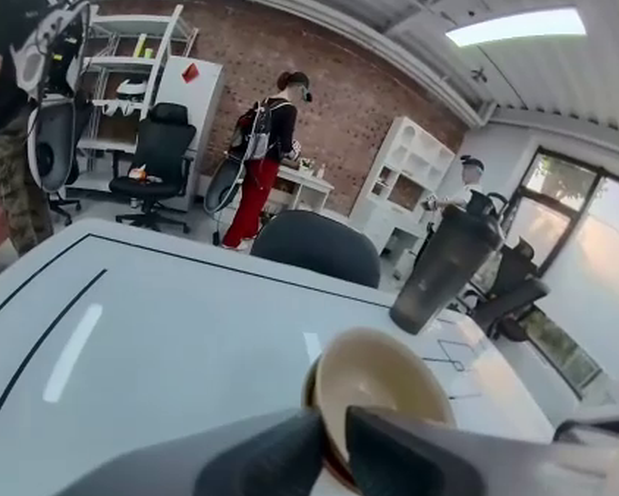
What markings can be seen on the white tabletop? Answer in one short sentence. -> The white tabletop has thin black lines on it.
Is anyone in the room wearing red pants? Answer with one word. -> Yes
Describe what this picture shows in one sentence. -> A gripper is at a tan bowl over a white table with a dark bottle on it, while people stand in a room with a brick wall, shelves and chairs behind.
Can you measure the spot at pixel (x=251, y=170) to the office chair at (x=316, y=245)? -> 1.27 metres
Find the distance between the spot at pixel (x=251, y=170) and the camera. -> 1.75 metres
